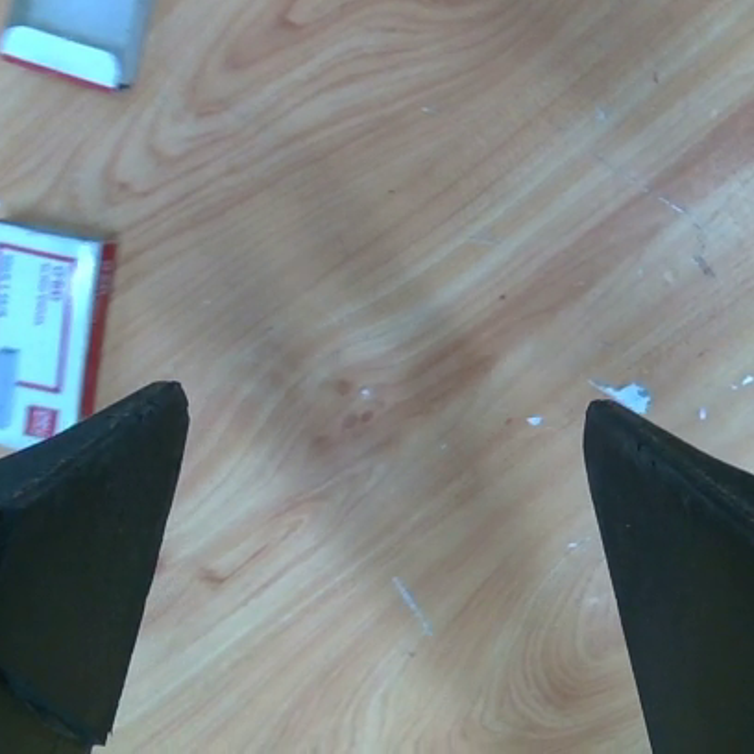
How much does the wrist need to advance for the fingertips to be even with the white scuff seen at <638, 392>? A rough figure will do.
4 cm
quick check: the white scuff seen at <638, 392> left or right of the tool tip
Right
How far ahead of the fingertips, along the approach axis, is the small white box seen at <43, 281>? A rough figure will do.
6 cm
